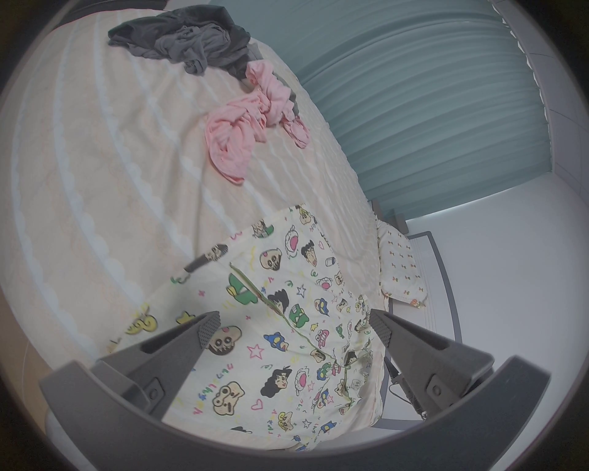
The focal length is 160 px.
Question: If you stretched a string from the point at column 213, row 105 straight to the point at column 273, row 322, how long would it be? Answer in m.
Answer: Looks like 0.408 m.

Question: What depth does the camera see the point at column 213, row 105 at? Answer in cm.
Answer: About 24.1 cm from the camera.

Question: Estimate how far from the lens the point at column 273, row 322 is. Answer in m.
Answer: Somewhere near 0.212 m.

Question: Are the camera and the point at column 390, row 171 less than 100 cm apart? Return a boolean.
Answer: False

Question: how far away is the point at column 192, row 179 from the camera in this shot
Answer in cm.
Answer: 19.1 cm, roughly.

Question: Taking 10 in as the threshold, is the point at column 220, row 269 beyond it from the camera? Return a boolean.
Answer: False

